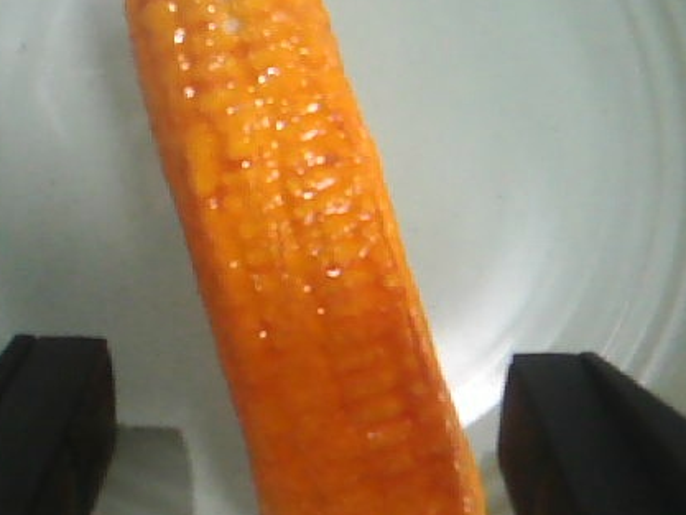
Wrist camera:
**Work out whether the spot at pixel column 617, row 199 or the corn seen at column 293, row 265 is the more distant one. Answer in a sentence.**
Of the spot at pixel column 617, row 199 and the corn seen at column 293, row 265, the one farther from the camera is the spot at pixel column 617, row 199.

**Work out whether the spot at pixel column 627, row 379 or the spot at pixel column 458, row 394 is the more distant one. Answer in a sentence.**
Of the spot at pixel column 627, row 379 and the spot at pixel column 458, row 394, the one farther from the camera is the spot at pixel column 458, row 394.

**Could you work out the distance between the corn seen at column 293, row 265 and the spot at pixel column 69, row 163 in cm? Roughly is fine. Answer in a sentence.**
The straight-line distance between the corn seen at column 293, row 265 and the spot at pixel column 69, row 163 is 6 cm.

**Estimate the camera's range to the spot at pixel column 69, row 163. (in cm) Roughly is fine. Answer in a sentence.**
The camera is separated from the spot at pixel column 69, row 163 by 16 cm.

